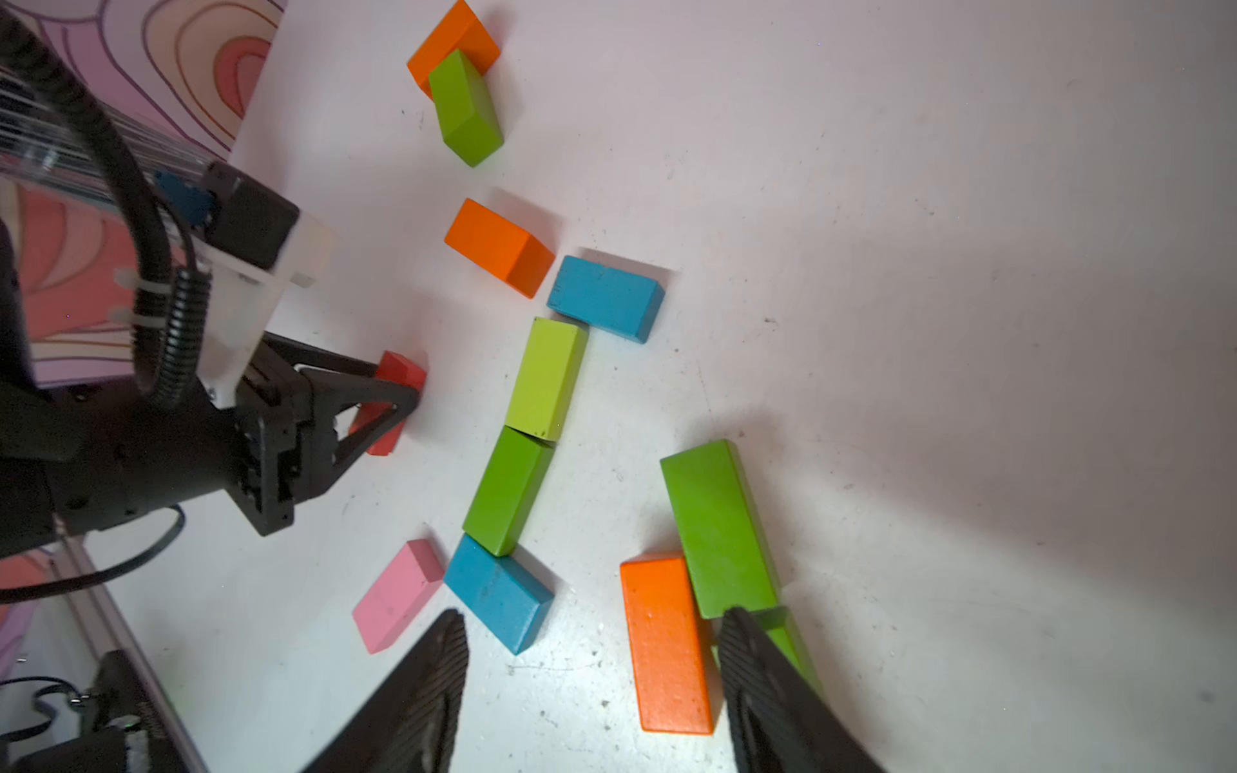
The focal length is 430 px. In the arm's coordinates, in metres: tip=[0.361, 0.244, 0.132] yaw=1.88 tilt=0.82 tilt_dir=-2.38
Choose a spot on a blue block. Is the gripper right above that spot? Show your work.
Blue block: at (612, 299)
Going straight down, the gripper lands at: (693, 577)
Error right in the picture ≈ -0.038 m
Error up in the picture ≈ 0.123 m
Picture right, in the arm's axes = (cos(yaw), sin(yaw)) = (cos(1.88), sin(1.88)) = (-0.304, 0.953)
Picture up, in the arm's axes = (-sin(yaw), cos(yaw)) = (-0.953, -0.304)
Move = error right · picture right + error up · picture up = -0.038 · (-0.304, 0.953) + 0.123 · (-0.953, -0.304) = (-0.106, -0.074) m
New position = tip + move = (0.361, 0.244) + (-0.106, -0.074) = (0.255, 0.170) m
Length of the move = √((-0.106)² + (-0.074)²) = 0.129 m
Lined up (within 0.02 m)? 0.129 ≥ 0.02, so no
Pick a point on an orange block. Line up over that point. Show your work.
Orange block: at (667, 637)
Going straight down, the gripper lands at: (693, 577)
Error right in the picture ≈ -0.011 m
Error up in the picture ≈ -0.022 m
Picture right, in the arm's axes = (cos(yaw), sin(yaw)) = (cos(1.88), sin(1.88)) = (-0.304, 0.953)
Picture up, in the arm's axes = (-sin(yaw), cos(yaw)) = (-0.953, -0.304)
Move = error right · picture right + error up · picture up = -0.011 · (-0.304, 0.953) + (-0.022) · (-0.953, -0.304) = (0.024, -0.004) m
New position = tip + move = (0.361, 0.244) + (0.024, -0.004) = (0.385, 0.240) m
Length of the move = √(0.024² + (-0.004)²) = 0.024 m
Lined up before the move (within 0.02 m)? 0.024 ≥ 0.02, so no
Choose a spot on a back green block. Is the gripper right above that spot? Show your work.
Back green block: at (457, 84)
Going straight down, the gripper lands at: (693, 577)
Error right in the picture ≈ -0.140 m
Error up in the picture ≈ 0.279 m
Picture right, in the arm's axes = (cos(yaw), sin(yaw)) = (cos(1.88), sin(1.88)) = (-0.304, 0.953)
Picture up, in the arm's axes = (-sin(yaw), cos(yaw)) = (-0.953, -0.304)
Move = error right · picture right + error up · picture up = -0.140 · (-0.304, 0.953) + 0.279 · (-0.953, -0.304) = (-0.223, -0.218) m
New position = tip + move = (0.361, 0.244) + (-0.223, -0.218) = (0.138, 0.026) m
Length of the move = √((-0.223)² + (-0.218)²) = 0.312 m
Lined up (within 0.02 m)? 0.312 ≥ 0.02, so no
